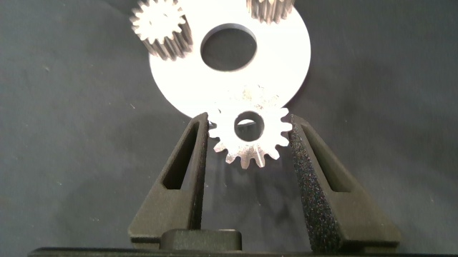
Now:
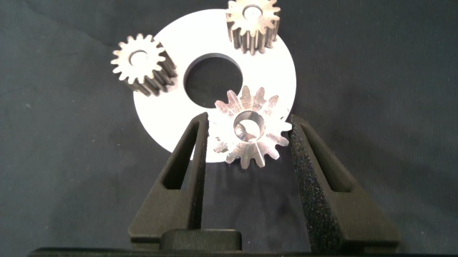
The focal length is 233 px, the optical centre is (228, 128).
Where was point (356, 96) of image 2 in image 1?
[369, 69]
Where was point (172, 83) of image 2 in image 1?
[189, 49]
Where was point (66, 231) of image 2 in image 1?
[80, 189]
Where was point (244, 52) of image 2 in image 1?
[261, 22]
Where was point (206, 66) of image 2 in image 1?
[223, 35]
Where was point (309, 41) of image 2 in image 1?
[324, 16]
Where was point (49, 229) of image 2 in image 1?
[62, 186]
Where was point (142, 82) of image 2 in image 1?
[161, 43]
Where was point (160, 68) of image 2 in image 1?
[180, 30]
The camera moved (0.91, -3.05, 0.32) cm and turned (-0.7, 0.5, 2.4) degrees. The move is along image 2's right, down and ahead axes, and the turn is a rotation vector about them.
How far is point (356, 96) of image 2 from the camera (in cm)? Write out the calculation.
Match in image 1: (369, 69)
Lens distortion: small
Without the rotation = (369, 69) rotated by (0.7, -0.5, -2.4) degrees = (364, 60)
Parallax in y = 60 - 96 = -36 px
Pixels from centre = 60 - 128 = -68 px
Depth = (focal length × move down - pixels from centre × move ahead) / parallax = (233 × (-3.05) - (-68) × 0.32) / (-36) = (-710.65 - (-21.76)) / (-36) = -688.89 / (-36) = 19.1 cm
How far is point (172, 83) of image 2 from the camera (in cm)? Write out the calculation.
Match in image 1: (189, 49)
Lens distortion: small
Without the rotation = (189, 49) rotated by (0.7, -0.5, -2.4) degrees = (183, 47)
Parallax in y = 47 - 83 = -36 px
Pixels from centre = 47 - 128 = -81 px
Depth = (focal length × move down - pixels from centre × move ahead) / parallax = (233 × (-3.05) - (-81) × 0.32) / (-36) = (-710.65 - (-25.92)) / (-36) = -684.73 / (-36) = 19.0 cm
